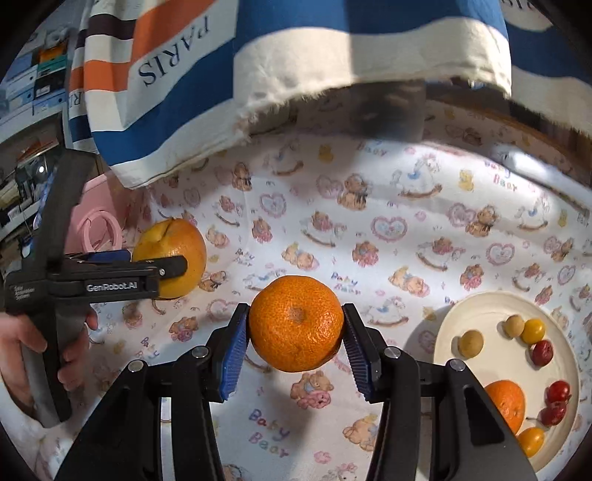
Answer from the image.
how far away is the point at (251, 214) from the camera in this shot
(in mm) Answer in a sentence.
Along the camera's viewing axis, the point at (251, 214) is 281mm out.

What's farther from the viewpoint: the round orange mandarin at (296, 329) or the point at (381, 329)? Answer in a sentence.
Out of the round orange mandarin at (296, 329) and the point at (381, 329), the one further from the camera is the point at (381, 329).

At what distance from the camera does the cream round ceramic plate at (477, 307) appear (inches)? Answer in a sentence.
The cream round ceramic plate at (477, 307) appears at a camera distance of 6.4in.

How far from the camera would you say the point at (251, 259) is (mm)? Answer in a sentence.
The z-distance from the camera to the point at (251, 259) is 286mm.

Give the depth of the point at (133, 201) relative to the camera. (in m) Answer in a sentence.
From the lens, the point at (133, 201) is about 0.391m away.

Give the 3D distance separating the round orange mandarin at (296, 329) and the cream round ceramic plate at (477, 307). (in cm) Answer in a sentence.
The Euclidean distance from the round orange mandarin at (296, 329) to the cream round ceramic plate at (477, 307) measures 19.0cm.

